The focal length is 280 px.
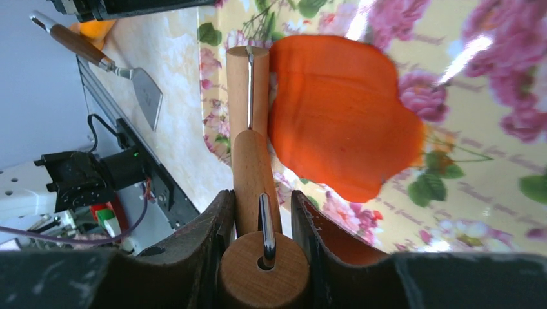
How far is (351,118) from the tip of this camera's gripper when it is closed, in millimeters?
71

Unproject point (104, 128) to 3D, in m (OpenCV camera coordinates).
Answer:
(-0.395, -0.066, 0.644)

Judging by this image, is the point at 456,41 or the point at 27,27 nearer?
the point at 456,41

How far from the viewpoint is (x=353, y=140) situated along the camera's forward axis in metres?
0.175

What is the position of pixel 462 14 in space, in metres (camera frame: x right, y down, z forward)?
(0.081, -0.061, 0.118)

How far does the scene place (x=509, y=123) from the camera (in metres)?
0.120

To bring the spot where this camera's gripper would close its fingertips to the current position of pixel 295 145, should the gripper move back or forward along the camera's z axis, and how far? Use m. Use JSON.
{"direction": "forward", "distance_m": 0.065}

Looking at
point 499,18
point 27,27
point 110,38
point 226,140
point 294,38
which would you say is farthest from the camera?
point 27,27

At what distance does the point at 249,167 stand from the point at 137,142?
41.6 centimetres

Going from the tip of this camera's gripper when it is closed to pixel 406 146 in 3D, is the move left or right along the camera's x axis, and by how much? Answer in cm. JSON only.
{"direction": "right", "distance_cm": 7.8}

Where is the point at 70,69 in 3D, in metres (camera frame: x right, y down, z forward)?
(-0.455, -0.194, 0.617)

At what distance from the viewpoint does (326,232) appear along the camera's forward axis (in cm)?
8.5

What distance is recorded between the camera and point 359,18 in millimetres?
149

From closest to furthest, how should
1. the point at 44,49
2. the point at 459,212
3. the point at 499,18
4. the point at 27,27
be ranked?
the point at 499,18 → the point at 459,212 → the point at 27,27 → the point at 44,49

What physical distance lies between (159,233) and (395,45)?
61.0 cm

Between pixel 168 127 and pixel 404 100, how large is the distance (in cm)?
33.2

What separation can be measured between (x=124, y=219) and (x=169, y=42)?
66.4 centimetres

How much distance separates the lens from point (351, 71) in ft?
0.526

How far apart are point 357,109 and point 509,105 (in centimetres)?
7.1

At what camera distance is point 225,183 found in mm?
332

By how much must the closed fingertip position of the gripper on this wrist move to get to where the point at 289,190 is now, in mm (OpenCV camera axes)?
(17, 9, 94)

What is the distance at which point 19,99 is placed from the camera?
0.584 metres

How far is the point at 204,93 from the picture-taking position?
0.264 m

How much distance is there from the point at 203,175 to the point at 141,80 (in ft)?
0.559

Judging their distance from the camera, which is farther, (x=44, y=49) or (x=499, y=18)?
(x=44, y=49)

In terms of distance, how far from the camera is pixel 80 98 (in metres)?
0.676

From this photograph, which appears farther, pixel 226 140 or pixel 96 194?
pixel 96 194
